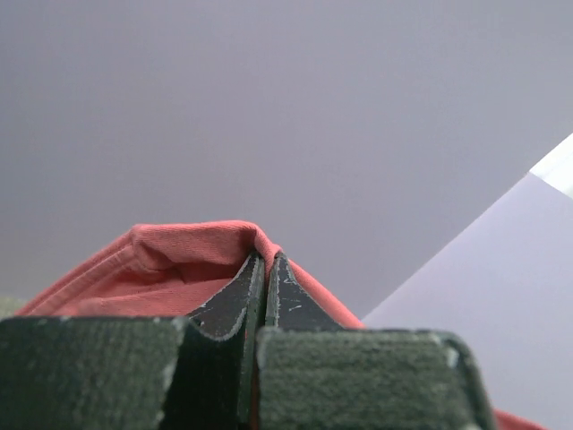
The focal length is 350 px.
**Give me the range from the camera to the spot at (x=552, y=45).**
64.2 cm

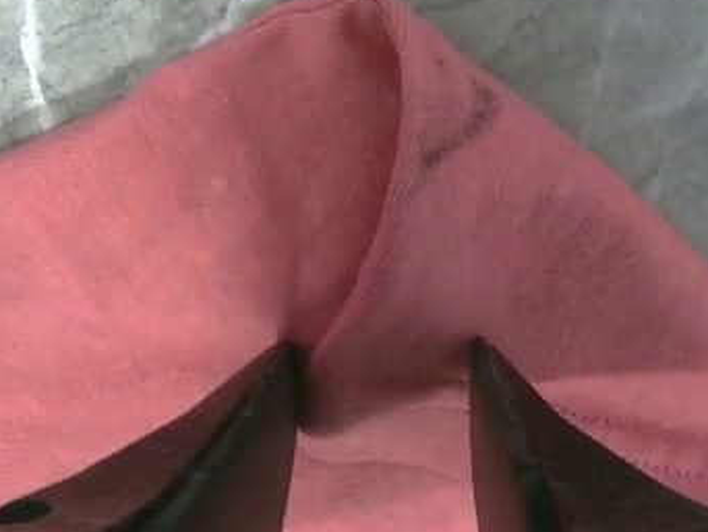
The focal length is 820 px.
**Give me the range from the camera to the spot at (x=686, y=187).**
13.9 cm

